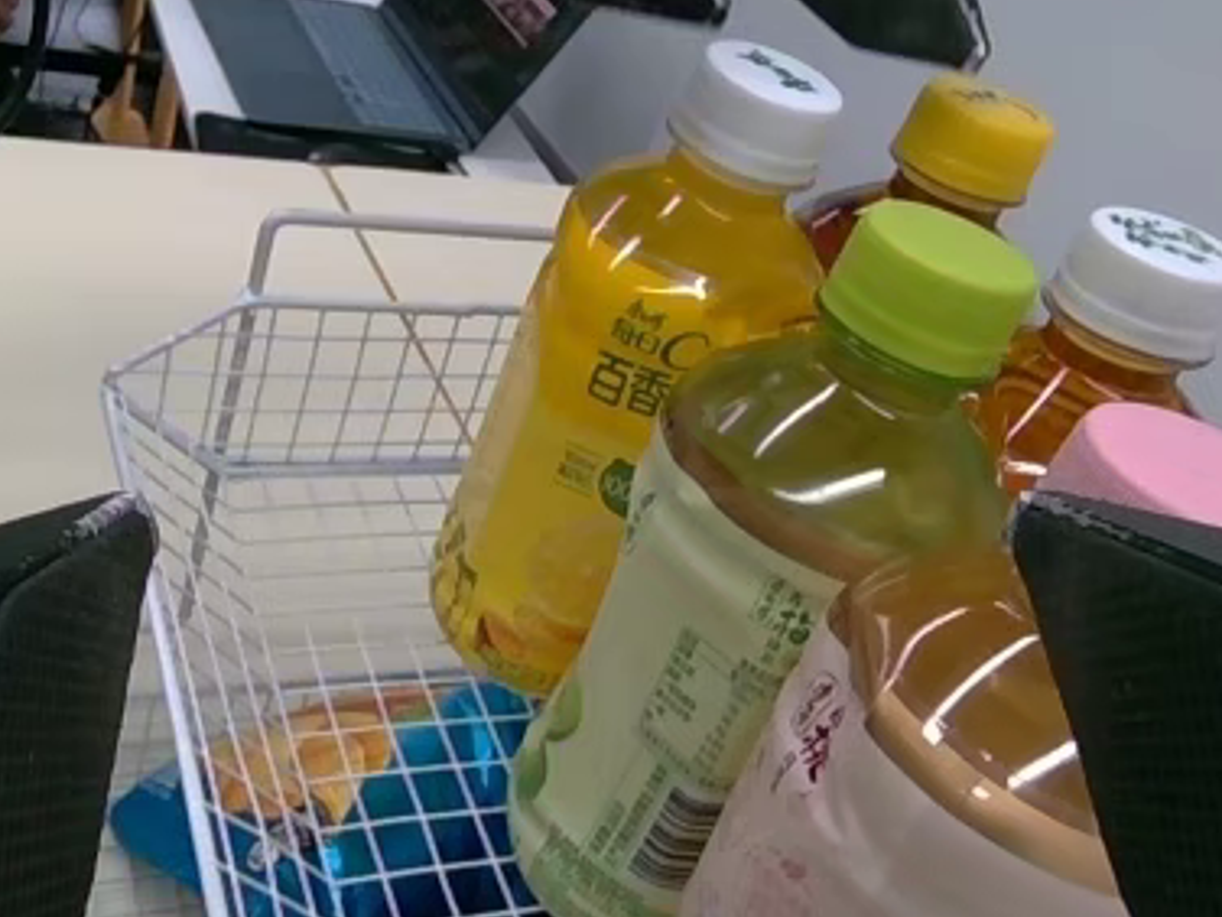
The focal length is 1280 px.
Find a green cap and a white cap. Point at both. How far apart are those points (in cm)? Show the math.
Green cap: at (924, 287), depth ≈ 19.1 cm
White cap: at (1148, 281), depth ≈ 21.7 cm
Difference across the image ≈ 4.8 cm
Depth difference = 21.7 − 19.1 = 2.6 cm
Total distance = √(difference across the image² + depth difference²) = √(4.8² + 2.6²) = 5.5 cm
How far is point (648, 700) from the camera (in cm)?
23.2
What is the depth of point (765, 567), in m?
0.206
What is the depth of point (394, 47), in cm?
122.8
